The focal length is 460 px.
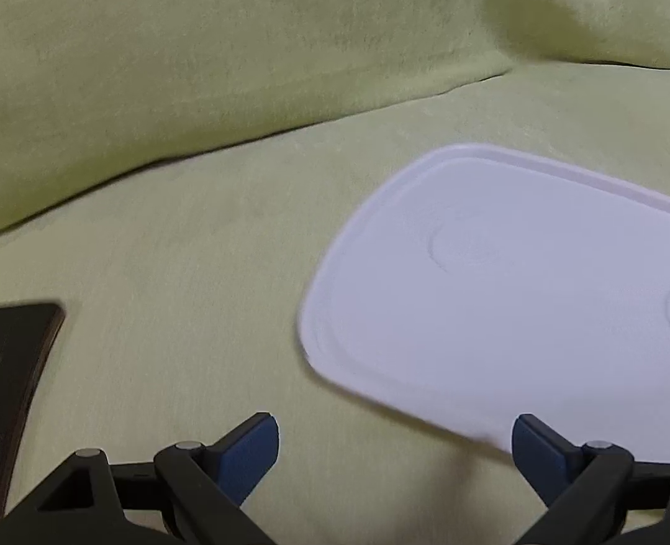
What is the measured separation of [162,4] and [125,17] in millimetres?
30

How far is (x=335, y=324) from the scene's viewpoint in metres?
0.22

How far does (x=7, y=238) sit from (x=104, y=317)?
0.581 ft

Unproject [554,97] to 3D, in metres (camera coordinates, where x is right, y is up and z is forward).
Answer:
(0.226, 0.192, 0.430)

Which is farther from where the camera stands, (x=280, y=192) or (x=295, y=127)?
(x=295, y=127)

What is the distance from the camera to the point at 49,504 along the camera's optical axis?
73 millimetres

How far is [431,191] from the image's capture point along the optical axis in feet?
0.96

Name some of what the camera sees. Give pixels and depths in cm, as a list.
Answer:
- lid [557,331]: 20.5 cm
- pale green fabric cushion [210,256]: 26.6 cm

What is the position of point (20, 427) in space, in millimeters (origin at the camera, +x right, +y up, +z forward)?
(-167, -74, 191)

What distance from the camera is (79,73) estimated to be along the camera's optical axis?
0.30 metres

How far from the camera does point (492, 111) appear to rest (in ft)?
1.29

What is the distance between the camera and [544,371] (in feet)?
0.62

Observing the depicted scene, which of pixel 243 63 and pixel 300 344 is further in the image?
pixel 243 63

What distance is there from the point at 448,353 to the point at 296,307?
0.08m

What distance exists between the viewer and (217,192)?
317 millimetres

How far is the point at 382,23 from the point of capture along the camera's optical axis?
0.38 meters

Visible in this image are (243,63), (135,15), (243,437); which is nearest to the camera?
(243,437)

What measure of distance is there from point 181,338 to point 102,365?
0.05 metres
